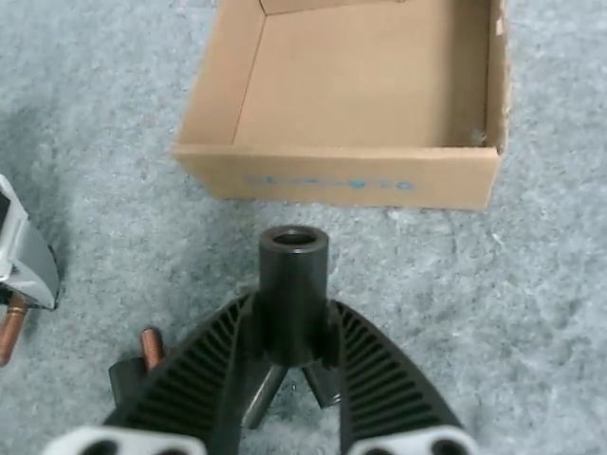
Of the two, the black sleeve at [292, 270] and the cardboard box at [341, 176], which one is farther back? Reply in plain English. That's the cardboard box.
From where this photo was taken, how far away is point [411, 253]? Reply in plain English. It's roughly 213 millimetres from the lens.
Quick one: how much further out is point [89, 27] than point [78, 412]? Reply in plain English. by 129 millimetres
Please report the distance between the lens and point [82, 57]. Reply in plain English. I'd say 344 millimetres.
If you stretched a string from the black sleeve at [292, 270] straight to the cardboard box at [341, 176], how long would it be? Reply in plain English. It comes to 95 millimetres.
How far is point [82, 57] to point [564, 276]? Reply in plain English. Around 370 millimetres.
